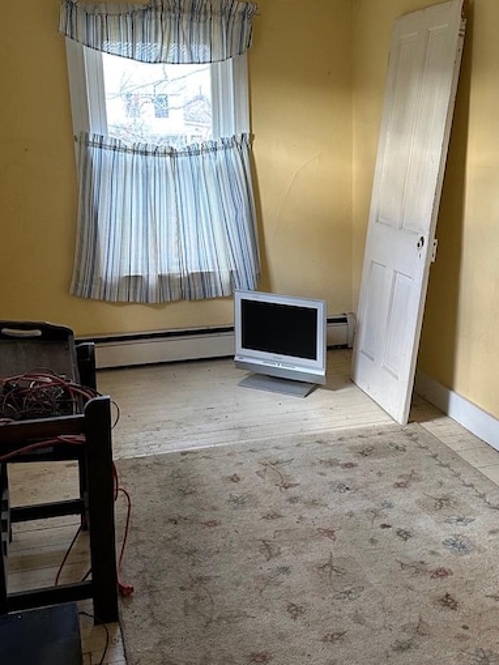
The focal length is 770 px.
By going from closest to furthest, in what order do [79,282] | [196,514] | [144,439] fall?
[196,514] < [144,439] < [79,282]

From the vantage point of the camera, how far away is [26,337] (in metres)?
2.76

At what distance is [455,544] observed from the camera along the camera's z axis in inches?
107

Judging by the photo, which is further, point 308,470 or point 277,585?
point 308,470

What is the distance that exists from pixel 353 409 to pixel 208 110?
1.97 metres

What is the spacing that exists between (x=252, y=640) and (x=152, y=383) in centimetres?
240

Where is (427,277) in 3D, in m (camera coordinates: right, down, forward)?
(0.87, -0.27, 3.72)

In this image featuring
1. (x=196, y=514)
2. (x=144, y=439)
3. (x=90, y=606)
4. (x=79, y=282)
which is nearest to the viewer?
(x=90, y=606)

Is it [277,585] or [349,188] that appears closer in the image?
[277,585]

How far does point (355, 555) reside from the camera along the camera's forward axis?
8.78 feet

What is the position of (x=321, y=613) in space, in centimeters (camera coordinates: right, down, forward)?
(22, 85, 238)

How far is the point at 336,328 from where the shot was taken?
5090mm

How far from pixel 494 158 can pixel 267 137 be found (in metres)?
1.74

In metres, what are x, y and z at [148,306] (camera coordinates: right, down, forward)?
(-0.61, -0.16, 4.77)

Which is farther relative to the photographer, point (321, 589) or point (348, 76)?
point (348, 76)

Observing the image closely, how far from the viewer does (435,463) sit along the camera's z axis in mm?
3364

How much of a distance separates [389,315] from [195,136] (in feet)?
5.28

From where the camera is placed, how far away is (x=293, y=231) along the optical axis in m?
4.89

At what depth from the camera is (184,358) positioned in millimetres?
4879

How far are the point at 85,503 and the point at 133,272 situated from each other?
2230mm

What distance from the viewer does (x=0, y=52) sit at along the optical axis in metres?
4.23

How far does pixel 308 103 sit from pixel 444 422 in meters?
2.16

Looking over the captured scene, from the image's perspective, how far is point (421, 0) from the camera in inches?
150
